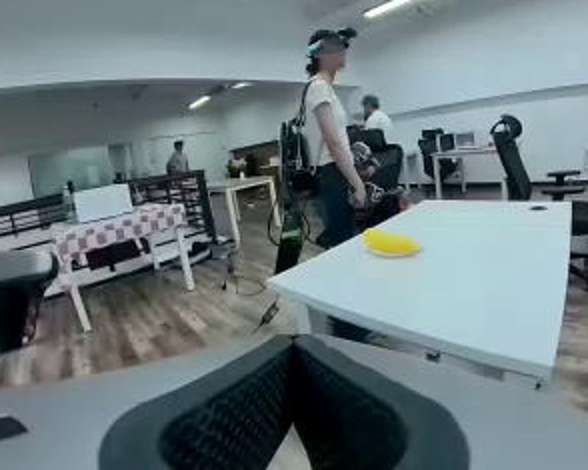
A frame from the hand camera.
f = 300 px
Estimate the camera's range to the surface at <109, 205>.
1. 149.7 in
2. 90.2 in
2. 90.2 in

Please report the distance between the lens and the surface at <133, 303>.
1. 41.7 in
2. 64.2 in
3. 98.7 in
3. 98.7 in

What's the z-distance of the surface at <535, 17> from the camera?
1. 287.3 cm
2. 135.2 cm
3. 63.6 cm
1. 287.3 cm

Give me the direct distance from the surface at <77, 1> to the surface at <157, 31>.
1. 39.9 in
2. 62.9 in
1. 39.9 in

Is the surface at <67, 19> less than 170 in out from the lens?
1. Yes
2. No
1. Yes

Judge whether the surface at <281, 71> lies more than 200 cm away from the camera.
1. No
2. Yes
2. Yes

